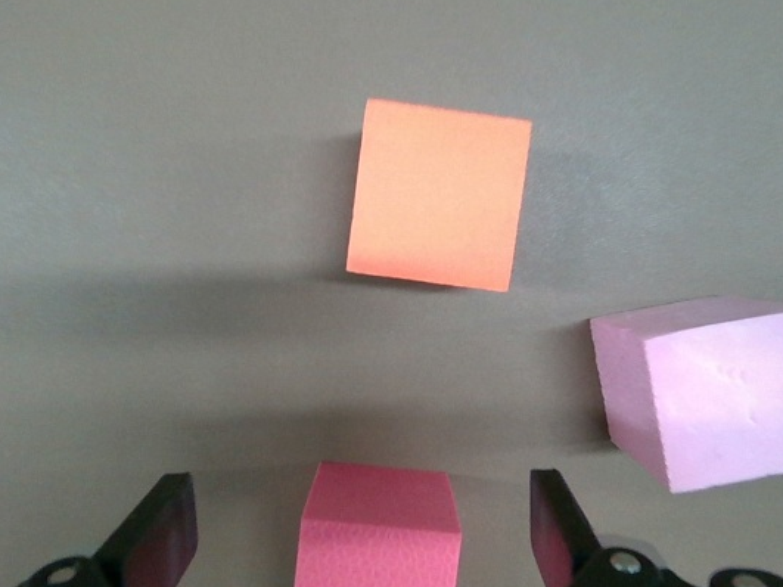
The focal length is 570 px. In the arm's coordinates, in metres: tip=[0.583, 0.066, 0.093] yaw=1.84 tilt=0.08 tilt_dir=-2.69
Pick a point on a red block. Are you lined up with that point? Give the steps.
Red block: at (378, 558)
Going straight down, the gripper lands at: (379, 393)
Gap right in the picture ~ 0.002 m
Gap up in the picture ~ -0.046 m
Picture right, in the arm's axes = (cos(yaw), sin(yaw)) = (cos(1.84), sin(1.84)) = (-0.266, 0.964)
Picture up, in the arm's axes = (-sin(yaw), cos(yaw)) = (-0.964, -0.266)
Move = gap right * picture right + gap up * picture up = 0.002 * (-0.266, 0.964) + (-0.046) * (-0.964, -0.266) = (0.044, 0.014) m
Goal = tip + move = (0.583, 0.066) + (0.044, 0.014) = (0.627, 0.080) m
Length of the move = sqrt(0.044**2 + 0.014**2) = 0.046 m
Lined up (within 0.02 m)? 0.046 >= 0.02, so no
